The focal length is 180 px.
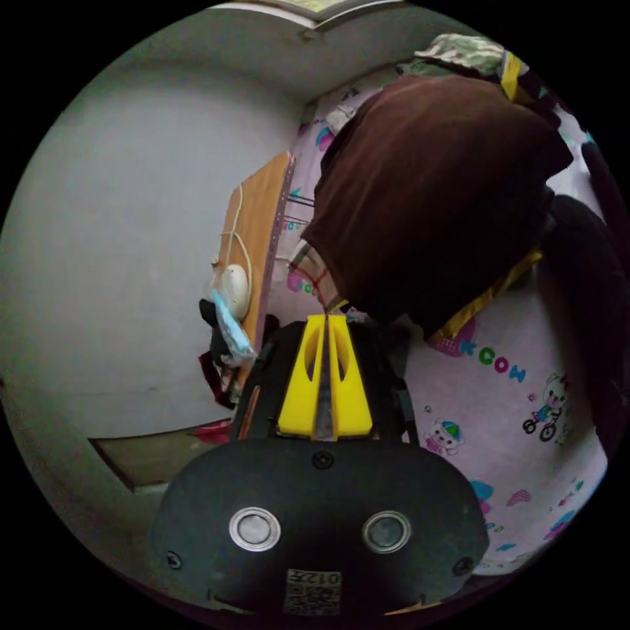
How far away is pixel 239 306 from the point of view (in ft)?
1.644

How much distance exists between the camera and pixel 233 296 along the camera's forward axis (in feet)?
1.626

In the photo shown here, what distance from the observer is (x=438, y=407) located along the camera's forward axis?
0.544m

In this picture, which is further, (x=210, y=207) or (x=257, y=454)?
(x=210, y=207)

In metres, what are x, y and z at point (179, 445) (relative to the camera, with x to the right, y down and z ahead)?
(-1.287, 1.167, 1.190)

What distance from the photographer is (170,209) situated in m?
0.797

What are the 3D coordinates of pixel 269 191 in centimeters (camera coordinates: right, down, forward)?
(-13.0, -35.1, 42.5)

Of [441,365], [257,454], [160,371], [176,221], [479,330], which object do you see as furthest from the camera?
[160,371]

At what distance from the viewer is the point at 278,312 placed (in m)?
1.285

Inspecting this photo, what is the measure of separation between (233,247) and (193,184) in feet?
2.564

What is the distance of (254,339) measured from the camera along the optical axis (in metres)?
0.491

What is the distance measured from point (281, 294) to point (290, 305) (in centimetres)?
13.9

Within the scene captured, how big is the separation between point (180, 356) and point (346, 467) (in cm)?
150.6

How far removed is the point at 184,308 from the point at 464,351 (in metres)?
1.517

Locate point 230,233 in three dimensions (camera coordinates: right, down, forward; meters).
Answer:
(-0.359, -0.356, 0.665)

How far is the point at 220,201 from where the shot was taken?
3.245ft

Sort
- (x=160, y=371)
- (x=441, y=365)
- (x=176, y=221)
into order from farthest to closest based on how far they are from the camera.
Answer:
(x=160, y=371) → (x=176, y=221) → (x=441, y=365)

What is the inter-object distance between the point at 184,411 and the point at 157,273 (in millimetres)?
1149

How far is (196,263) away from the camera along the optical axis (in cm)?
103.9

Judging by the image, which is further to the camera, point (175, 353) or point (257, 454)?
point (175, 353)

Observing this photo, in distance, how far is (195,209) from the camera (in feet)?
2.965

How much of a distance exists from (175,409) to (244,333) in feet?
4.581

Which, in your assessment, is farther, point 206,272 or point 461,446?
point 206,272
